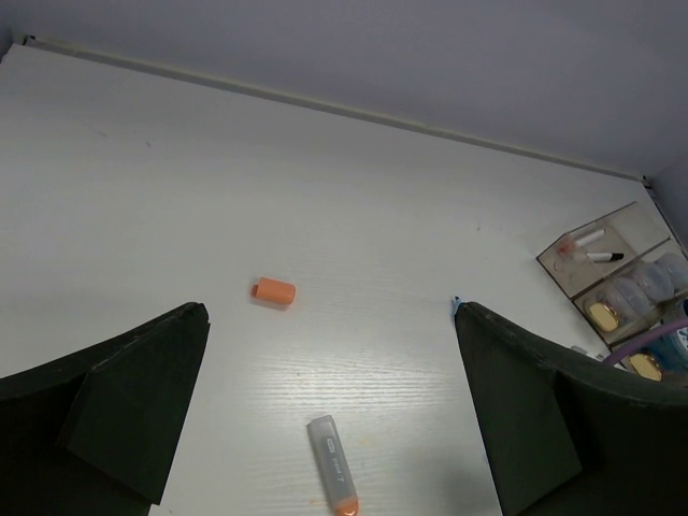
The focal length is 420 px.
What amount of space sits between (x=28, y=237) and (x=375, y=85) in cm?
50.1

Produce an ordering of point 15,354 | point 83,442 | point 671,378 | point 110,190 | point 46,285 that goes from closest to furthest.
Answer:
point 83,442, point 15,354, point 46,285, point 110,190, point 671,378

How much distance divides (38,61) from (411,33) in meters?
0.48

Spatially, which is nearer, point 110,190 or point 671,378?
point 110,190

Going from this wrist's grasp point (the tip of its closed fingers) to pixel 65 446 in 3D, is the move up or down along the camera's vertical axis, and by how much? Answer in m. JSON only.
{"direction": "down", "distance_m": 0.018}

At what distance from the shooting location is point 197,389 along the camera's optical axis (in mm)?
383

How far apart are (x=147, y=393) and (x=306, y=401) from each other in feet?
1.05

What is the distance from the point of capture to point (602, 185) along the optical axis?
31.65 inches

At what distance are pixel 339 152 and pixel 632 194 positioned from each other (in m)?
0.62

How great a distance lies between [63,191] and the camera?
1.444ft

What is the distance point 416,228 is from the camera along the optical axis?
1.905 feet

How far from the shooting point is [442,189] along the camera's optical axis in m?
0.64

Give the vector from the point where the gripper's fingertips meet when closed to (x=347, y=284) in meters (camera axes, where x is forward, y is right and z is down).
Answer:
(0.346, 0.007, 0.007)

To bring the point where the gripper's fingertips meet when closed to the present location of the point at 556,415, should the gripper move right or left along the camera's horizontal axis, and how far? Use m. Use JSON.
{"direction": "right", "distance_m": 0.046}

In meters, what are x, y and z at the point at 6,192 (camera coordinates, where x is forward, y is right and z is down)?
(0.420, -0.343, -0.072)

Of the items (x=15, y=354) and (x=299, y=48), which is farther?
(x=299, y=48)

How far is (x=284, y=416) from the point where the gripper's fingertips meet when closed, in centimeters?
28.2

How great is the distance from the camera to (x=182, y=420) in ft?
0.43

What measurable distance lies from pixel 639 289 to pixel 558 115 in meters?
0.34

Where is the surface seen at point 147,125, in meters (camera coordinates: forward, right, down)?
(0.522, -0.249, -0.174)

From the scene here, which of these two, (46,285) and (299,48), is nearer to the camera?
(46,285)

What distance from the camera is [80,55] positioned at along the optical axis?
1.813 feet

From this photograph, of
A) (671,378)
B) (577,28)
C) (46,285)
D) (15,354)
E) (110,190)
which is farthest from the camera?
(577,28)

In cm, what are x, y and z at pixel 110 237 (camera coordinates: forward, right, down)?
(43.1, -24.5, -2.8)

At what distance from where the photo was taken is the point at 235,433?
1.227ft

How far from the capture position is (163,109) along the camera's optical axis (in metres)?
0.54

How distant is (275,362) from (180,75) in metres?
0.43
